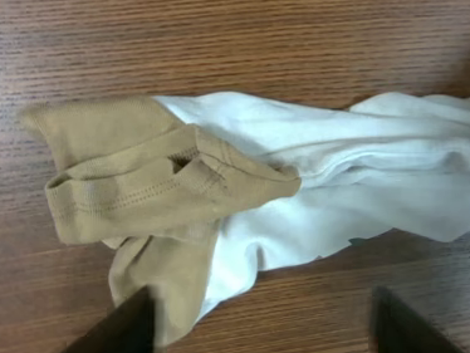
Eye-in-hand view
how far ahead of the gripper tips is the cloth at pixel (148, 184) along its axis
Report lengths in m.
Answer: 0.096 m
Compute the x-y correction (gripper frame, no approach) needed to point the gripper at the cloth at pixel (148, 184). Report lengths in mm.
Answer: 55 mm left, 21 mm down
